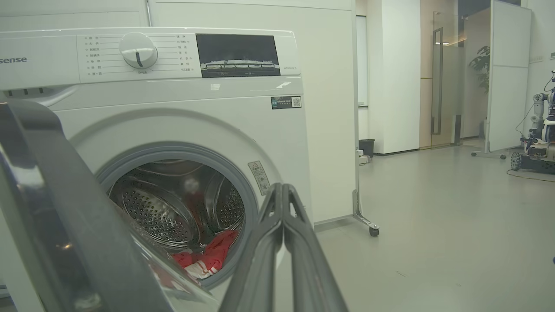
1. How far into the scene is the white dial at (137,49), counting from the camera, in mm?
339 mm
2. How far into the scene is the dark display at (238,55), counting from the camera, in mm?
393 mm
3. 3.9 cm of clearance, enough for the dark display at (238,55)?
no
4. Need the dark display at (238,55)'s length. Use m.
0.145 m
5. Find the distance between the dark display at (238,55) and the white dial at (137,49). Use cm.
16.7 cm
